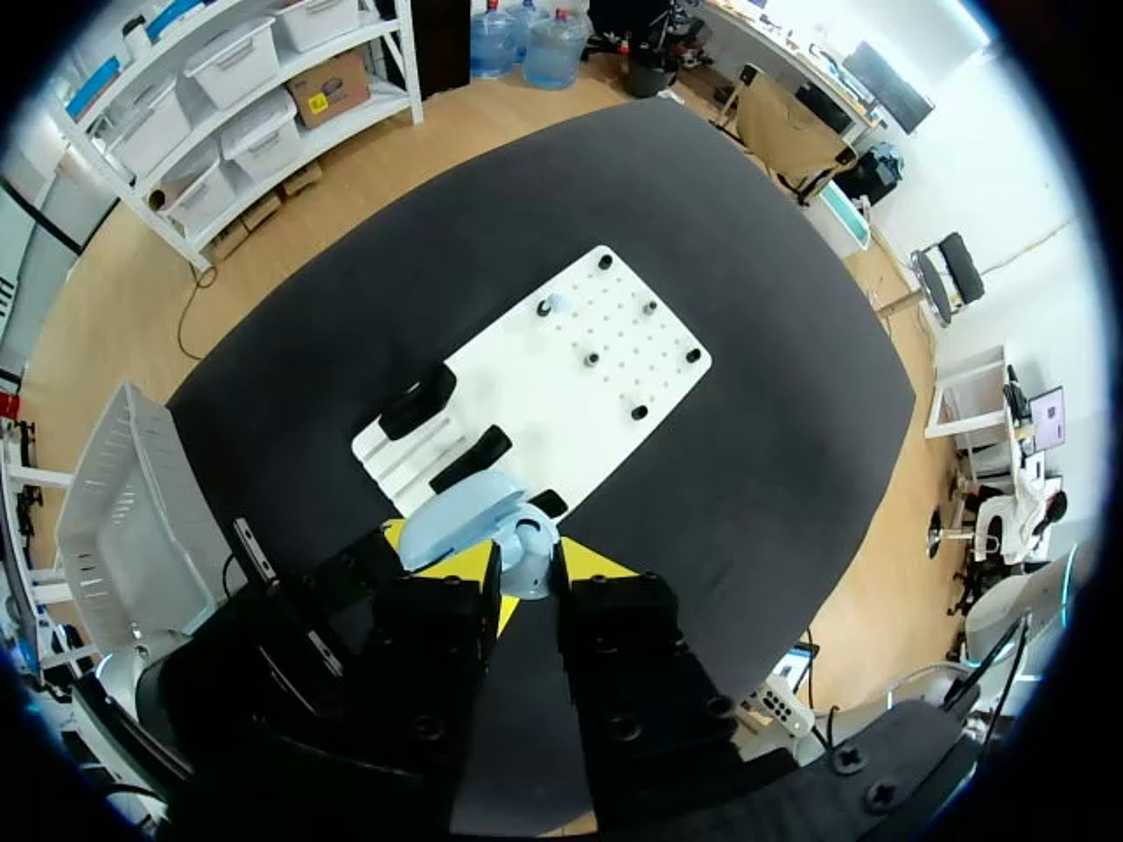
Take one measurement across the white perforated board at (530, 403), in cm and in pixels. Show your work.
True span ~ 15.6 cm
Endpoints: (476, 338), (597, 483)
Span in pixels = sqrt((597 - 476)**2 + (483 - 338)**2) = 189 px
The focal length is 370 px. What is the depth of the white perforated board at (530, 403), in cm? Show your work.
Distance = focal length * true span / span in pixels = 370 * 15.6 / 189 = 30.5 cm
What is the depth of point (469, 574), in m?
0.089
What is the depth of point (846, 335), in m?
0.376
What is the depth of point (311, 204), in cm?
110.7
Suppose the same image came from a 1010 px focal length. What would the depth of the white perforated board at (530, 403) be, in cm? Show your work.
Distance = focal length * true span / span in pixels = 1010 * 15.6 / 189 = 83.4 cm
